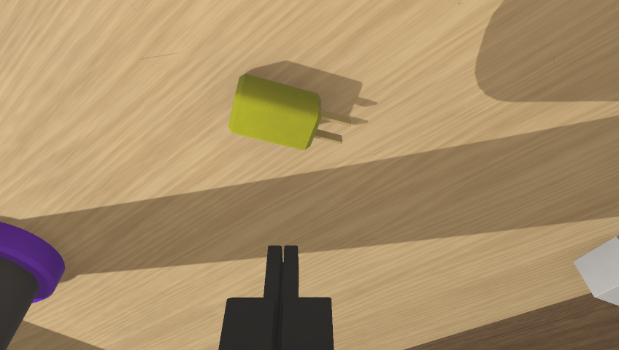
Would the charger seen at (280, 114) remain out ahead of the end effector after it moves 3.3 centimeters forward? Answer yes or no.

Yes

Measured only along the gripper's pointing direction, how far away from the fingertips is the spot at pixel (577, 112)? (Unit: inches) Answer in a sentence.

Along the tool axis, the spot at pixel (577, 112) sits beyond the tool tip by 3.8 inches.

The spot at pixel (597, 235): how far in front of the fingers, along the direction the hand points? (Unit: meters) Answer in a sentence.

The forward offset of the spot at pixel (597, 235) from the gripper's fingertips along the gripper's pointing direction is 0.098 meters.

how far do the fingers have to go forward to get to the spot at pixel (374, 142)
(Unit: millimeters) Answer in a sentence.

The along-axis distance from the fingertips to the spot at pixel (374, 142) works out to 97 millimeters.

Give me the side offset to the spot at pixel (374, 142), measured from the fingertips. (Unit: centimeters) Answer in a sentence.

Seen from the wrist camera, the spot at pixel (374, 142) is offset from the fingertips by 4.9 centimeters to the right.

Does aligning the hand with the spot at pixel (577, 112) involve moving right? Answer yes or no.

Yes

